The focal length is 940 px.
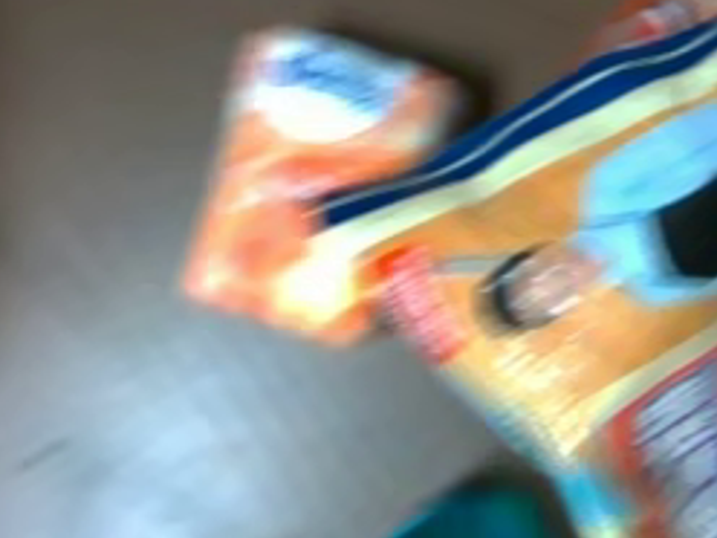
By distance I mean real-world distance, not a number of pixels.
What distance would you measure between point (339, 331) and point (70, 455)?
0.332ft

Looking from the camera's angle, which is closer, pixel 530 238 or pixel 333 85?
pixel 530 238

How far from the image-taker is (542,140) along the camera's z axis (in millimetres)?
208

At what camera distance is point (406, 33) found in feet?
0.891

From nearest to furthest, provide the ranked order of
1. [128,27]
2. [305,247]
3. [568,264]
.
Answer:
[568,264] < [305,247] < [128,27]

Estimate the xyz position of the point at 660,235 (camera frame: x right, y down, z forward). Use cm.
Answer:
(6.6, -0.7, 19.7)

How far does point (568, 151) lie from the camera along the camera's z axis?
204 mm

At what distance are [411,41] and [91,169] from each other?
0.103 m

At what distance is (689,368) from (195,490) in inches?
6.34

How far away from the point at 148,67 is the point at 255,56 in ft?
0.153

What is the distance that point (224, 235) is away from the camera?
271 mm

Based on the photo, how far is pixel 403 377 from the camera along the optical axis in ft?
0.913

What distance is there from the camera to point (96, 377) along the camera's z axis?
0.305 m

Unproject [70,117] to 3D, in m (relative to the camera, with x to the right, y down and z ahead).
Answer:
(-0.081, -0.044, 0.301)

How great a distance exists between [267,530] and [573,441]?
0.383 ft

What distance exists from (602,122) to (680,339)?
5.2 centimetres

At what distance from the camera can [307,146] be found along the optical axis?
25.9cm

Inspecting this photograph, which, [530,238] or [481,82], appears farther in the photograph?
[481,82]

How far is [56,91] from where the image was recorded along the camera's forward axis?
302 mm

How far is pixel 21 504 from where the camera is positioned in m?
0.314

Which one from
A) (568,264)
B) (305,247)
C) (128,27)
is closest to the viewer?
(568,264)

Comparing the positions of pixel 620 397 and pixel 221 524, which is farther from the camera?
pixel 221 524

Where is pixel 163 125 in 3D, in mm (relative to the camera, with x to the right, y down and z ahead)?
(-54, -42, 293)
